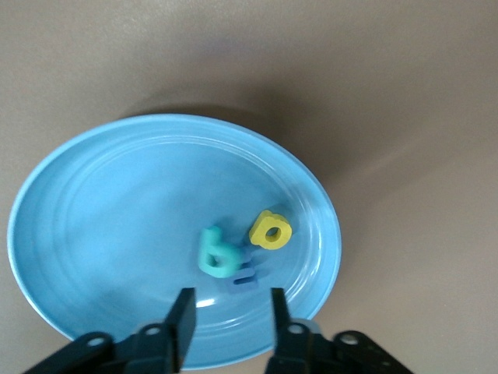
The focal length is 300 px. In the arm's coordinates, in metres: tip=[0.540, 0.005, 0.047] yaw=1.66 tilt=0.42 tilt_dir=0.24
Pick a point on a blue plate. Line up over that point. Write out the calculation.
Blue plate: at (110, 216)
Going straight down, the gripper lands at: (231, 253)
Error right in the image ≈ -0.075 m
Error up in the image ≈ 0.031 m
Image right, in the arm's axes = (cos(yaw), sin(yaw)) = (cos(1.66), sin(1.66)) = (-0.089, 0.996)
Image up, in the arm's axes = (-sin(yaw), cos(yaw)) = (-0.996, -0.089)
Move = error right · image right + error up · image up = -0.075 · (-0.089, 0.996) + 0.031 · (-0.996, -0.089) = (-0.024, -0.077) m
Target = tip + move = (0.540, 0.005) + (-0.024, -0.077) = (0.516, -0.072) m
Distance to move = √((-0.024)² + (-0.077)²) = 0.081 m
Lined up to begin with (within 0.02 m)? 0.081 ≥ 0.02, so no
